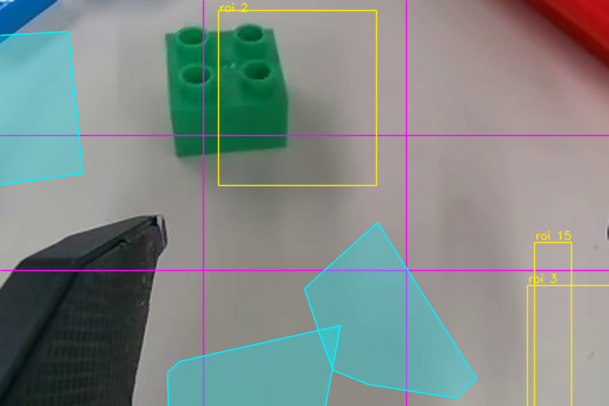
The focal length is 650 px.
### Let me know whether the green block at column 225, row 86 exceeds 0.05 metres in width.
no

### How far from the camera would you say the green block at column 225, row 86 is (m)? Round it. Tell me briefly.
Roughly 0.18 metres from the viewpoint.

